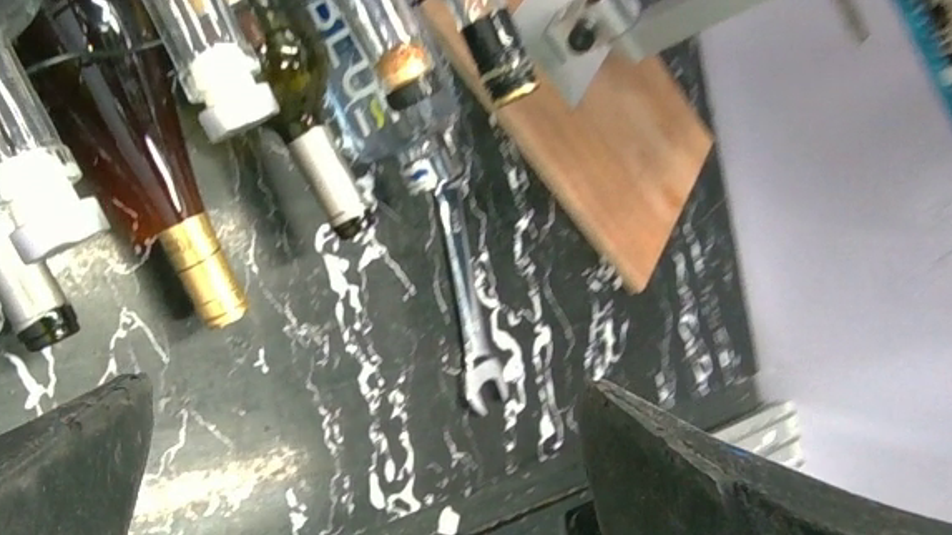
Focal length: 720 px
(1) If you counted objects on each side of the photo's vertical midline, which side's count, left or right, would include the wine bottle at column 100, row 70?
Solution: left
(2) Turned upside down by a half turn, would the image show the wine bottle at column 100, row 70 in its left half?
Solution: no
